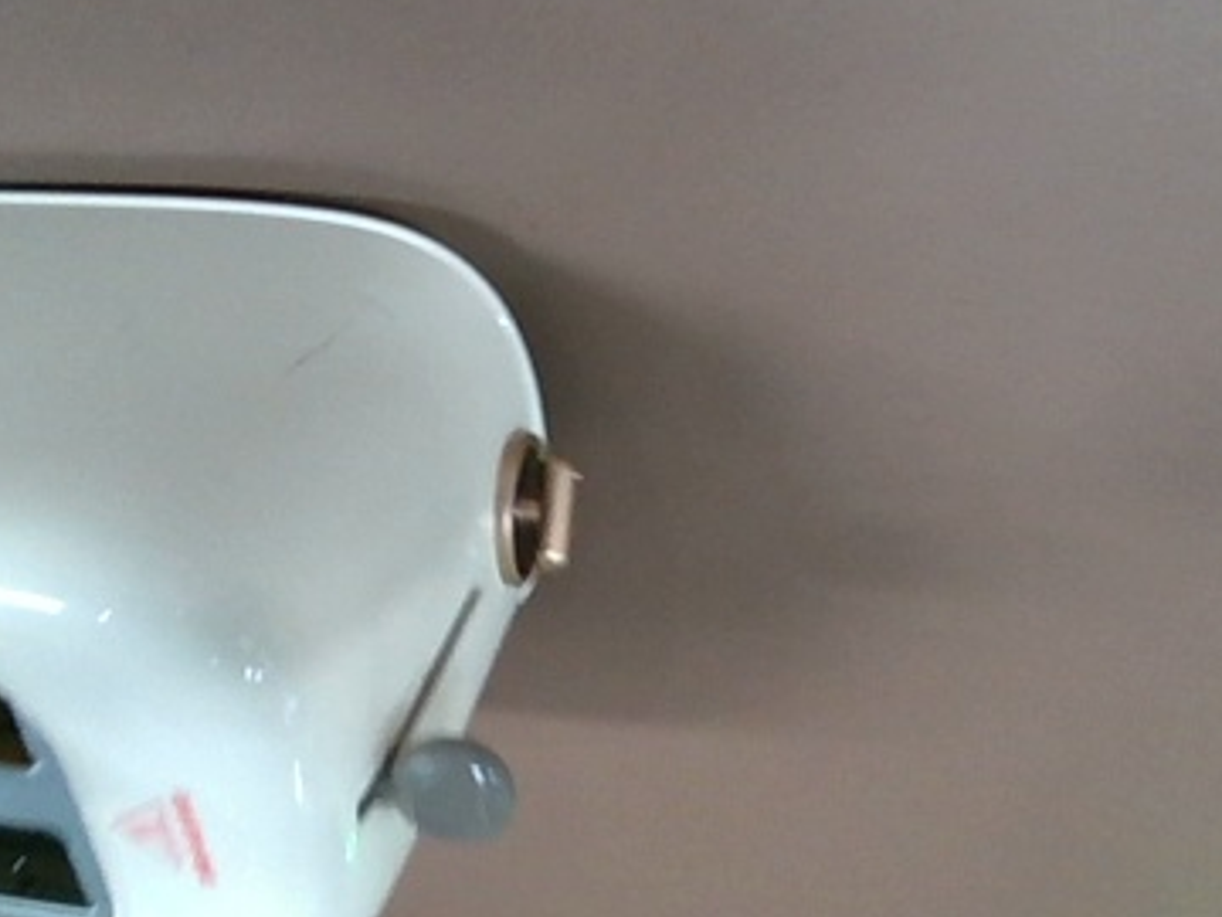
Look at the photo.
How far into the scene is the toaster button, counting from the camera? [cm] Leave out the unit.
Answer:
25.0
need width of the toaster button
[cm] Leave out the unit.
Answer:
2.5
